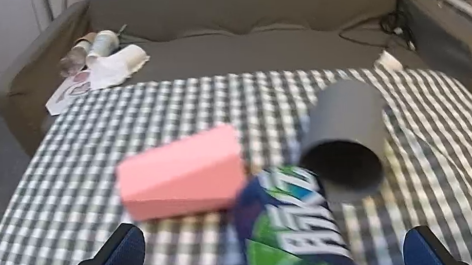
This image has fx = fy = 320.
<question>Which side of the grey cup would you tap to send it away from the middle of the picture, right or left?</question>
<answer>left</answer>
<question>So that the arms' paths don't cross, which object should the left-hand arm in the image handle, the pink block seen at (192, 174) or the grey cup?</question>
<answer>the pink block</answer>
